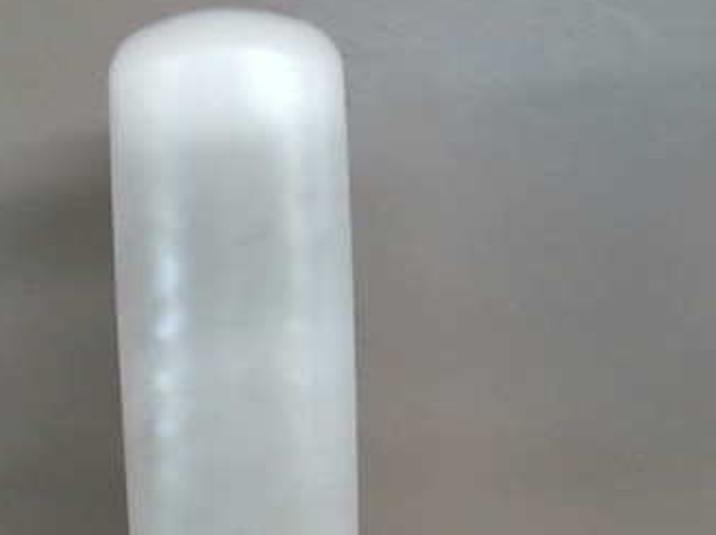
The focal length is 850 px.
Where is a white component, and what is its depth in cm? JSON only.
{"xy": [229, 148], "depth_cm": 13.1}
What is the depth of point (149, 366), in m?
0.14
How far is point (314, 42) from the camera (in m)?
0.14
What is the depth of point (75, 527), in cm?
31.6
